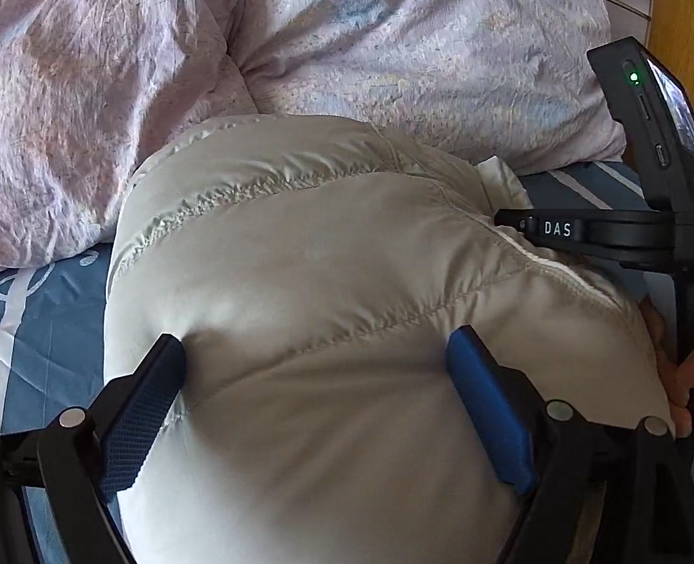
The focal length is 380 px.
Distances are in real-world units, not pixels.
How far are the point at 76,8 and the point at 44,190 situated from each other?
0.583 feet

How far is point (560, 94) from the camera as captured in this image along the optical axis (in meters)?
0.367

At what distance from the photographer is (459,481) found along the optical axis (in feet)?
0.292

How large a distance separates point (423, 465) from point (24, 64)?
403 mm

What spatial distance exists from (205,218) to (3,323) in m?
0.283

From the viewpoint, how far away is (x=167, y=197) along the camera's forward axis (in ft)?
0.502

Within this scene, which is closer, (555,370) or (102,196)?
(555,370)

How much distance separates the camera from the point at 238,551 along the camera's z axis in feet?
0.247

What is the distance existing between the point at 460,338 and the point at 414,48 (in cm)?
34.2

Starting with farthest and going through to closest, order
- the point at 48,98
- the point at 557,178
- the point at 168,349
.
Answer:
the point at 557,178
the point at 48,98
the point at 168,349

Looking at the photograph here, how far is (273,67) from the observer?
329 millimetres

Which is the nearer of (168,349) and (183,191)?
(168,349)

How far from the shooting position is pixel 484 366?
0.318ft

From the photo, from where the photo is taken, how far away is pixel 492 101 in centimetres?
35.1

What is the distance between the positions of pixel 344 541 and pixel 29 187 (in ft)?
1.137

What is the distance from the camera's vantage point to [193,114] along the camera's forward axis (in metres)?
0.280

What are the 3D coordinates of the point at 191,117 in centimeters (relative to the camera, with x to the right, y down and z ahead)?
(-13.1, -13.7, 27.9)

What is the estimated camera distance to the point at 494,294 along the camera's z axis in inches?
5.27

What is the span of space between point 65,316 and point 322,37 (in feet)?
1.167

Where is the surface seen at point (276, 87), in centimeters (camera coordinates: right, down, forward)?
(-6.7, -18.8, 33.0)

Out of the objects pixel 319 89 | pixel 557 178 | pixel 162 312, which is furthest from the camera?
pixel 557 178

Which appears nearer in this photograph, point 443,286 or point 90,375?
point 443,286

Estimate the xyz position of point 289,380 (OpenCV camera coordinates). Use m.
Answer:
(-0.017, 0.029, 0.108)
